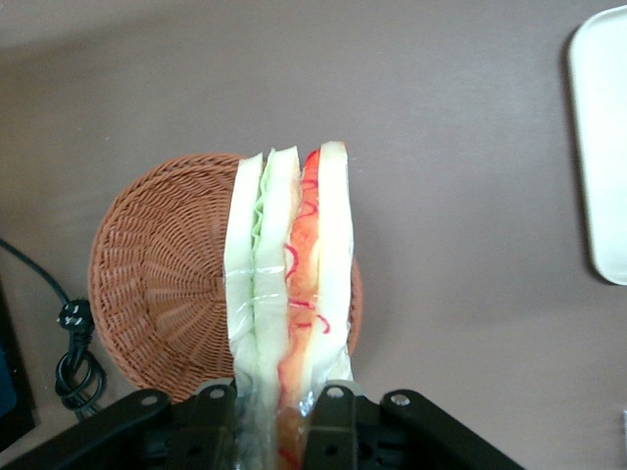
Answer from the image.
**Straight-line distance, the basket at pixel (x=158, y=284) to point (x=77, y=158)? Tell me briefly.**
The real-world distance between the basket at pixel (x=158, y=284) and point (x=77, y=158) is approximately 17.6 cm.

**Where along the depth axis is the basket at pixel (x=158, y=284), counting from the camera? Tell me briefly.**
The distance from the camera to the basket at pixel (x=158, y=284) is 43.7 cm.

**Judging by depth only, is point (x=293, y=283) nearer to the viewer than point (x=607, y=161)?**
Yep

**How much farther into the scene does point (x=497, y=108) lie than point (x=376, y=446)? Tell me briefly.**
From the camera, point (x=497, y=108) is more distant than point (x=376, y=446) by 27.5 cm.

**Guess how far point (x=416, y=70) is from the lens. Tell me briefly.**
The camera is separated from point (x=416, y=70) by 38.4 cm.

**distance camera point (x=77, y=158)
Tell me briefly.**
The camera is separated from point (x=77, y=158) by 44.2 cm.

